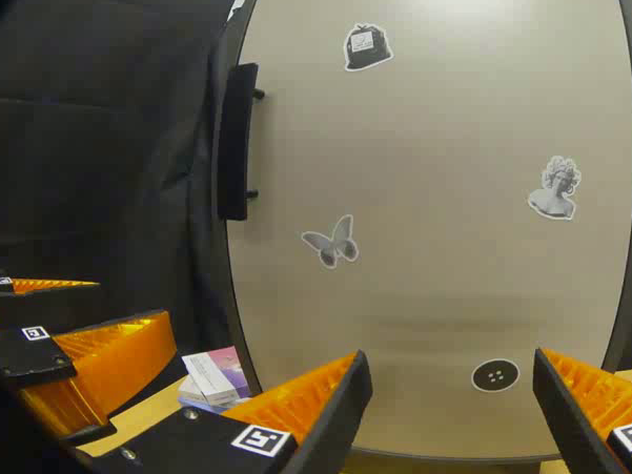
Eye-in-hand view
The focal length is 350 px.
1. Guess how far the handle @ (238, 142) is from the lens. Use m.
0.260 m
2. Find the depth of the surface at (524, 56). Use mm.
173 mm
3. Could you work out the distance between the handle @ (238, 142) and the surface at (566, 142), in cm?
24.9 cm
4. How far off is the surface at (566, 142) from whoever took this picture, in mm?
172 mm
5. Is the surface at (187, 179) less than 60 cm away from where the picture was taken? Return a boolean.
false
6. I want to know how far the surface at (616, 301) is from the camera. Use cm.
17.1 cm
